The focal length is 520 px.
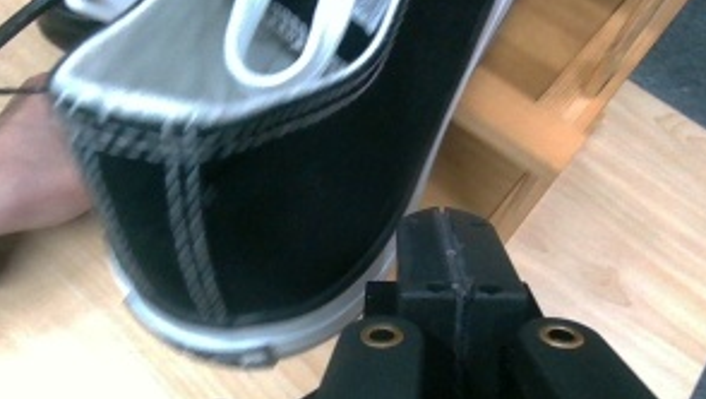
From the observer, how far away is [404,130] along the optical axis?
0.118 m

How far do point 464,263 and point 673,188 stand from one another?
385mm

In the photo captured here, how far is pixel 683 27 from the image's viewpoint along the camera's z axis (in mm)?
1402

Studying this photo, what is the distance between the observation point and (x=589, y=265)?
36.0 centimetres

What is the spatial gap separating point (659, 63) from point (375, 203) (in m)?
1.509

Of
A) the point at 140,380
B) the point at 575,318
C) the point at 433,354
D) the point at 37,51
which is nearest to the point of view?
the point at 433,354

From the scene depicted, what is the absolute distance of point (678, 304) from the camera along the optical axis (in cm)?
34.9

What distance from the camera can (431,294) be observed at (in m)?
0.080

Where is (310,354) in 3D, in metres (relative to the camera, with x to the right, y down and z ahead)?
(-0.026, 0.097, 0.323)

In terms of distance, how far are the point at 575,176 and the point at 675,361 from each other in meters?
0.149

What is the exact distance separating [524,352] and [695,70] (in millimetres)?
1576

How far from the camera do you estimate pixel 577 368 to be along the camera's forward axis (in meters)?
0.063

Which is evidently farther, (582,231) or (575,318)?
(582,231)

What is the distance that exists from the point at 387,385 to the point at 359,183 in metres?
0.052

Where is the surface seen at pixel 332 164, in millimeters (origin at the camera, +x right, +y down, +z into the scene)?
(-4, -6, 98)

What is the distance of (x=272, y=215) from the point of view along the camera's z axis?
9.1 centimetres

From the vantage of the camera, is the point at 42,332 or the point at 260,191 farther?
the point at 42,332

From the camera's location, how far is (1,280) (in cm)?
33.9

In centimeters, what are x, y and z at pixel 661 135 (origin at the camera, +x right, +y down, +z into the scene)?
(25.6, -5.3, 41.9)

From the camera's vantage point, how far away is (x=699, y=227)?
380 mm

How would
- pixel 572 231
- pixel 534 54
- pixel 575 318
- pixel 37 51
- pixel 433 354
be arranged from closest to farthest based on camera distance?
pixel 433 354 → pixel 534 54 → pixel 575 318 → pixel 572 231 → pixel 37 51

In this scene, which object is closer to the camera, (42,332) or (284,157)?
(284,157)
